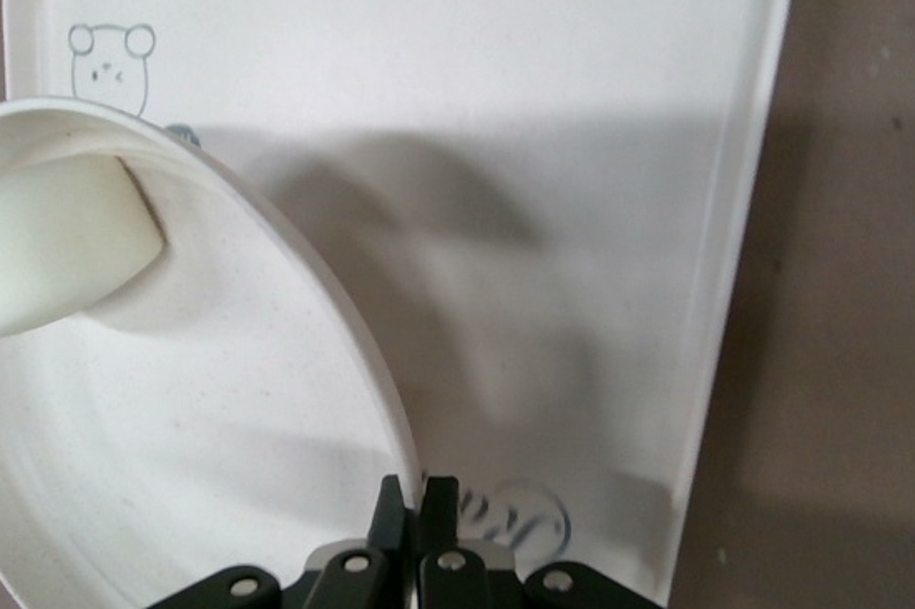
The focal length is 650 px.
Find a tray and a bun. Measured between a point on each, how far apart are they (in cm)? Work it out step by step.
Tray: pixel (592, 125), depth ~ 15.9 cm
Bun: pixel (39, 244), depth ~ 16.7 cm
Gap across the image ~ 14.6 cm
Depth gap = 16.7 - 15.9 = 0.8 cm
Total distance = sqrt(gap across the image**2 + depth gap**2) = sqrt(14.6**2 + 0.8**2) = 14.6 cm
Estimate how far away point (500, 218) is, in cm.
17.6
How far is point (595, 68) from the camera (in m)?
0.157
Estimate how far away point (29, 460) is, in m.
0.224
